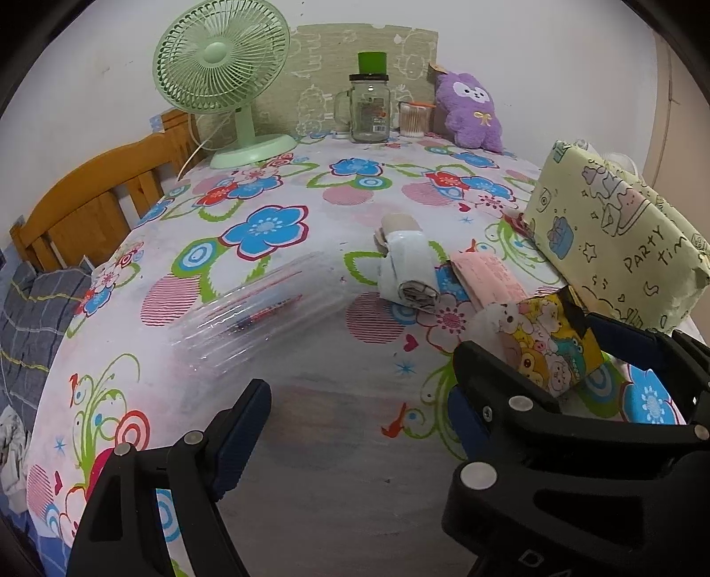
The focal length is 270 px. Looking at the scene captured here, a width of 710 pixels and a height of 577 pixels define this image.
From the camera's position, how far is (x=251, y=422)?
0.290 feet

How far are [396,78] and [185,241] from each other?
0.56 meters

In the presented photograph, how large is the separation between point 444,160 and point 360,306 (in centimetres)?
33.7

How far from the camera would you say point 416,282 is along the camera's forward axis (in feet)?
0.47

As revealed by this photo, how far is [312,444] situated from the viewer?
0.11 meters

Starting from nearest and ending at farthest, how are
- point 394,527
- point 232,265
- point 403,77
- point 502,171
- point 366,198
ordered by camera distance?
point 394,527, point 232,265, point 366,198, point 502,171, point 403,77

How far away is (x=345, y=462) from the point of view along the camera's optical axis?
101 millimetres

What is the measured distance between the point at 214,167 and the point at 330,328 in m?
0.44

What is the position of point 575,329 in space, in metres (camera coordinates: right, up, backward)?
(0.111, -0.010, -0.107)

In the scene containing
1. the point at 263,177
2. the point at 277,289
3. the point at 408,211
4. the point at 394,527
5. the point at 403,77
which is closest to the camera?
the point at 394,527

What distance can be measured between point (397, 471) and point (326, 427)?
0.04 metres

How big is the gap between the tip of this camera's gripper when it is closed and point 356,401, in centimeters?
1.2

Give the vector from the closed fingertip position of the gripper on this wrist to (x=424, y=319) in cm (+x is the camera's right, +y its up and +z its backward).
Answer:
(3.8, 3.0, -2.1)

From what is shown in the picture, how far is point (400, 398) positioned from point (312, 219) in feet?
0.58

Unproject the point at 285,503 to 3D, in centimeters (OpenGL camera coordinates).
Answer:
(-3.0, -7.8, -8.8)

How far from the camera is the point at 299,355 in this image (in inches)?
5.41

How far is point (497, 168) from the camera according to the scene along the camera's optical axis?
0.36 m

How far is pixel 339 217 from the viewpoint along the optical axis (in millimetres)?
233

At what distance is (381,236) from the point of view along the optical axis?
20.3 centimetres

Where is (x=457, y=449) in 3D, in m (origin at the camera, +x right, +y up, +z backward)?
(0.043, -0.060, -0.102)

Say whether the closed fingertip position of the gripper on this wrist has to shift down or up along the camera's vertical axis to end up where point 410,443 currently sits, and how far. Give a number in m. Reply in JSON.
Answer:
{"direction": "down", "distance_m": 0.022}

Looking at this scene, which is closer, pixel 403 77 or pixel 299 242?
pixel 299 242

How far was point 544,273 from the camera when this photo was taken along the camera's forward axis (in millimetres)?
179

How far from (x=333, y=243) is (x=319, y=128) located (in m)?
0.48

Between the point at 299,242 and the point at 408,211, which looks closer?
the point at 299,242

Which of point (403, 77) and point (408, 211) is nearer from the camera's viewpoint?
point (408, 211)

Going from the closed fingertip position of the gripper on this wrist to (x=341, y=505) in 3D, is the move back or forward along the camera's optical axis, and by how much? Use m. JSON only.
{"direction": "back", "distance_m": 0.042}
